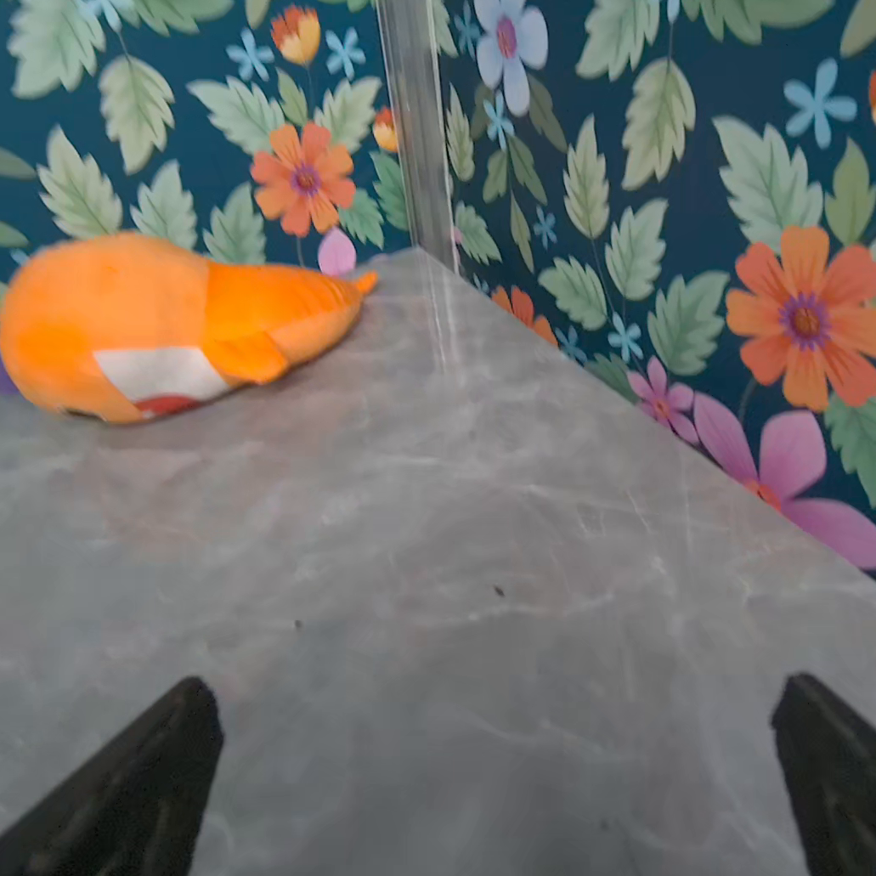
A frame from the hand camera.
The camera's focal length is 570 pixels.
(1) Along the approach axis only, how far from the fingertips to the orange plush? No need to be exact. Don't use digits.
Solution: twenty-two centimetres
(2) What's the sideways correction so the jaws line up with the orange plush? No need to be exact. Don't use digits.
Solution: left: seventeen centimetres
